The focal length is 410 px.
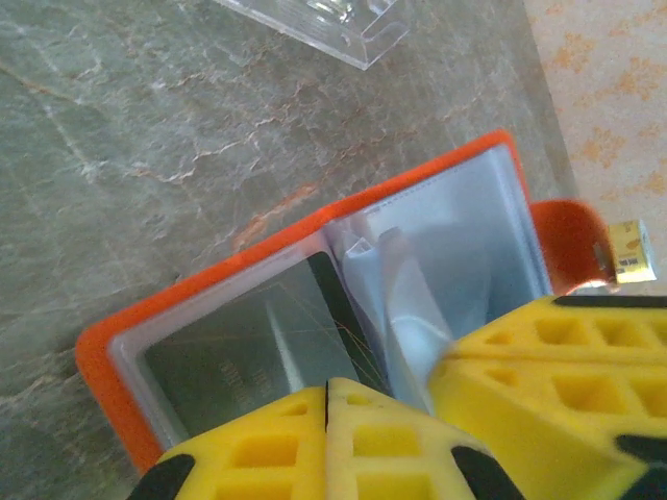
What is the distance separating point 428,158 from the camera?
0.26m

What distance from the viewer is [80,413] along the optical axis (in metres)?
0.10

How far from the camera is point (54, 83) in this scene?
0.368 ft

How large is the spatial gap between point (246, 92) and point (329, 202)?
0.06 m

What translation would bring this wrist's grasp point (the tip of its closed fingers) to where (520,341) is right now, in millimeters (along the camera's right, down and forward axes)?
(43, -14, 1)

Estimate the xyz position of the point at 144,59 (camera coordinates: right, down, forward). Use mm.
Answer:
(-60, -63, 133)

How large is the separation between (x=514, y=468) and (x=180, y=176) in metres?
0.12

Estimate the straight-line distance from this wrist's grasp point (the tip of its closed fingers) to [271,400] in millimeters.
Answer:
47

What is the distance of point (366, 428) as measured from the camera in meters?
0.07

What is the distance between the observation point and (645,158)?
549mm

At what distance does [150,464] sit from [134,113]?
0.10 metres

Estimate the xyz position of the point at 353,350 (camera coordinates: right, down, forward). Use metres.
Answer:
(0.010, 0.037, 0.154)

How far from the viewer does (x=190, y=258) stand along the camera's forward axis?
131 mm

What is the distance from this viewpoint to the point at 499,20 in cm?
45.8

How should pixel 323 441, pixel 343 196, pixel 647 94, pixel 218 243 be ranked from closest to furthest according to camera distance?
pixel 323 441 → pixel 218 243 → pixel 343 196 → pixel 647 94

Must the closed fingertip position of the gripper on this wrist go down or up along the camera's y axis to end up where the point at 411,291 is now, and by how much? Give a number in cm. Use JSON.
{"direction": "up", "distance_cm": 2.4}

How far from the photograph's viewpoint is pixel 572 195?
0.54 metres

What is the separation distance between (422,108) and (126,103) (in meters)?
0.20

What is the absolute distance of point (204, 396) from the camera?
0.12m

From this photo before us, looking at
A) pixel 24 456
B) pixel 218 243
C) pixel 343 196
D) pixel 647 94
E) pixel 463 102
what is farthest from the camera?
pixel 647 94

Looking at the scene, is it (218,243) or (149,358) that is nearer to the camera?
(149,358)

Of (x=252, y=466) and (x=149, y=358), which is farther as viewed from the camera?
(x=149, y=358)

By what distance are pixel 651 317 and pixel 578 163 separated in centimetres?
60.0

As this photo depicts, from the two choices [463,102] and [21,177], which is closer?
[21,177]

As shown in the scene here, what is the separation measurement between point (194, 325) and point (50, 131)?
0.216ft

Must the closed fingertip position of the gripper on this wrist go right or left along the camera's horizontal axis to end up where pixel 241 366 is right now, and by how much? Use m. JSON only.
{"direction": "left", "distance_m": 0.029}

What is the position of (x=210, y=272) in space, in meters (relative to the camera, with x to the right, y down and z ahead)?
(-0.038, 0.007, 0.132)
